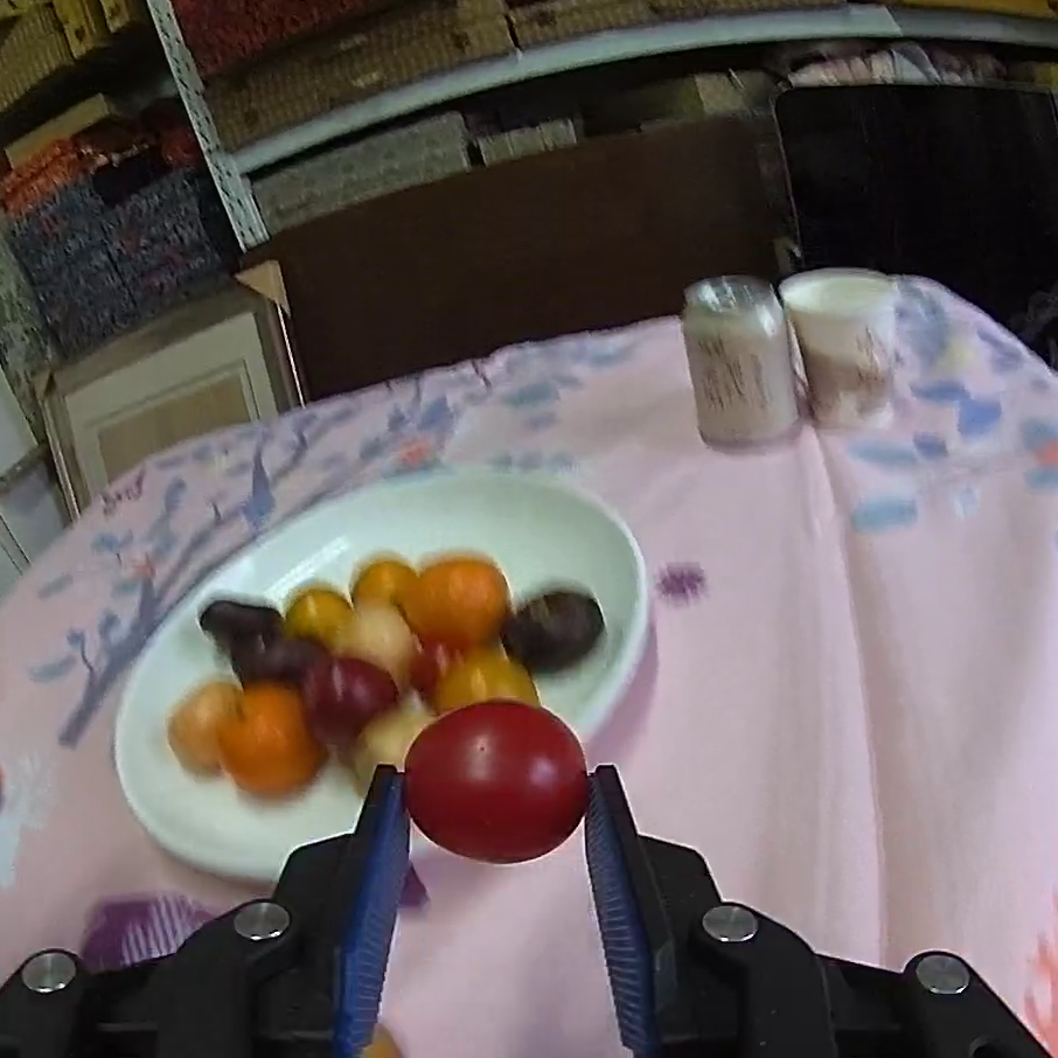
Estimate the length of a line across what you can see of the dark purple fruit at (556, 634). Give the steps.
Real size ≈ 3.3 cm
Edge pixels: (532, 598), (575, 663)
Apparent size = sqrt((575 - 532)^2 + (663 - 598)^2) = 78 px
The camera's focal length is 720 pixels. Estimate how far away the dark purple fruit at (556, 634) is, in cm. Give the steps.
Depth = focal length * real size / apparent size = 720 * 3.3 / 78 = 30.5 cm
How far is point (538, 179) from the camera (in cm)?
98.8
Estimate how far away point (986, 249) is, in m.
0.813
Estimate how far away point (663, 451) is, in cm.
43.3
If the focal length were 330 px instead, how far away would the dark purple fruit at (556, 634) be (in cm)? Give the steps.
Depth = focal length * real size / apparent size = 330 * 3.3 / 78 = 14.0 cm
